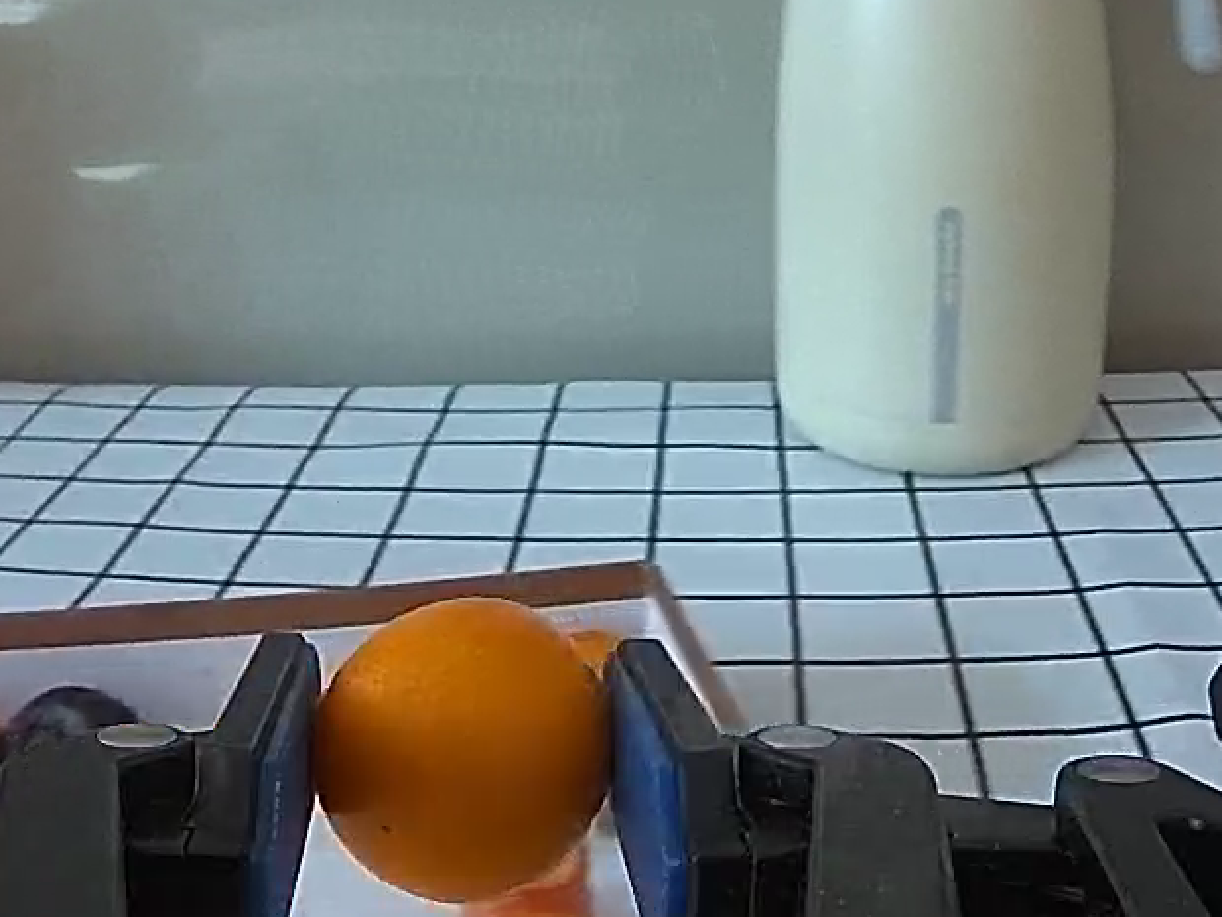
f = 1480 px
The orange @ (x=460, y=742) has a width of 2.9cm.
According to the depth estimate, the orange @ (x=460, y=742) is 13.1cm from the camera.
